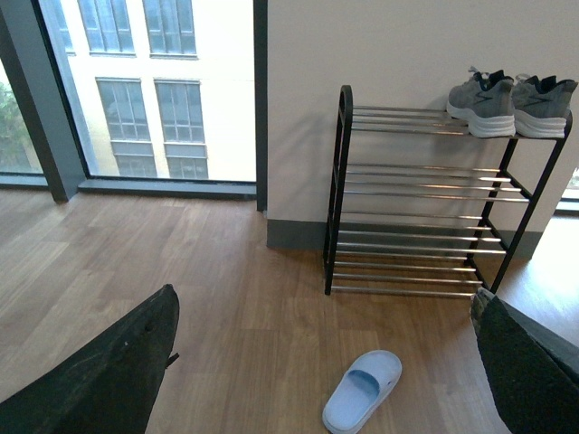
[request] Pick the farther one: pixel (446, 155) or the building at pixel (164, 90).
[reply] the building at pixel (164, 90)
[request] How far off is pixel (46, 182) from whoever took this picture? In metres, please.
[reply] 1.45 metres
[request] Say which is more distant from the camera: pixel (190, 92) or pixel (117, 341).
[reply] pixel (190, 92)
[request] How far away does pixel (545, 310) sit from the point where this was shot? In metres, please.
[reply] 0.89 metres
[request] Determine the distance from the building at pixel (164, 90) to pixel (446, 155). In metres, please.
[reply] 1.03 metres
